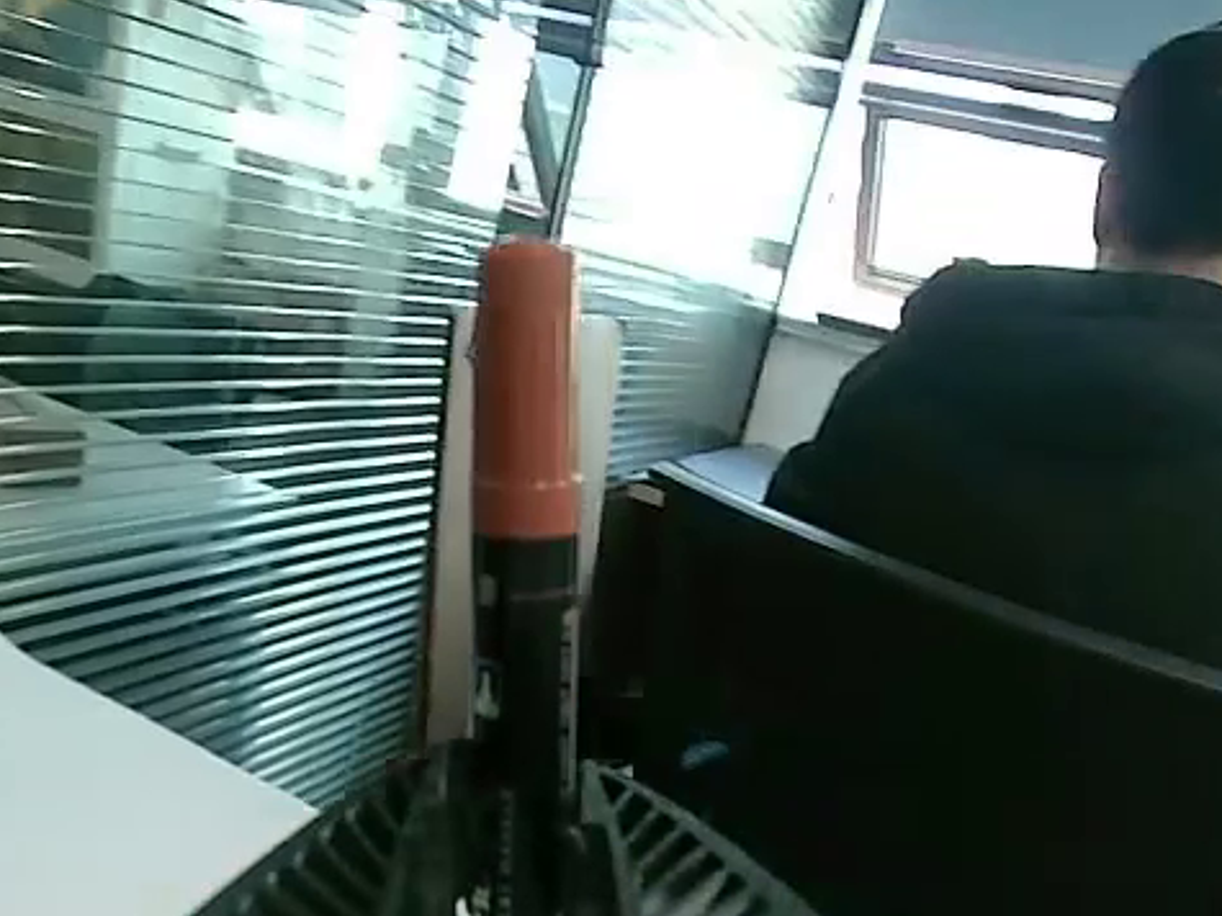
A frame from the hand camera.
How wide does the hand have to open to take the reddish-brown cap? about 1.0 cm
How big is the reddish-brown cap along its longest side? about 2.9 cm
The black chair or the reddish-brown cap: which one is farther away from the camera? the black chair
